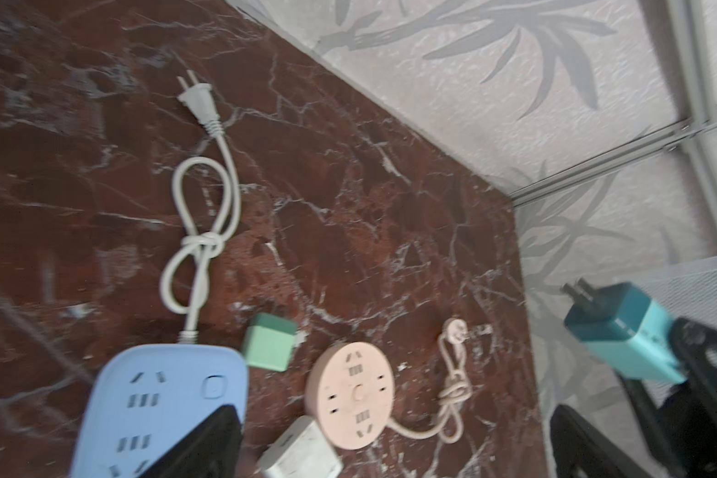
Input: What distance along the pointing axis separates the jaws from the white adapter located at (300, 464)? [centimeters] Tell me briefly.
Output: About 10.7 centimeters, forward only.
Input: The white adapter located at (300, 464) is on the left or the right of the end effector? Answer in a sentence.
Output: It's left for the white adapter located at (300, 464).
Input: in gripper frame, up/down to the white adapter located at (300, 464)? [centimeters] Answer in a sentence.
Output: Nudge it 20.0 centimeters down.
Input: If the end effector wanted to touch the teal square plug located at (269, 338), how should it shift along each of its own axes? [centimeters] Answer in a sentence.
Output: It's 11.8 centimeters left, 11.4 centimeters down and 16.6 centimeters forward.
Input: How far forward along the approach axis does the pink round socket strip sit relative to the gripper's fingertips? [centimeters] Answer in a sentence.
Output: I'd say 17.3 centimeters.
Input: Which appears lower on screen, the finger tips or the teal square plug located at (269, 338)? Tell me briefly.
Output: In the picture, the finger tips appear lower than the teal square plug located at (269, 338).
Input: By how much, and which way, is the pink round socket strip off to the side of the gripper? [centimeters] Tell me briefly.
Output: Should be 4.9 centimeters left.
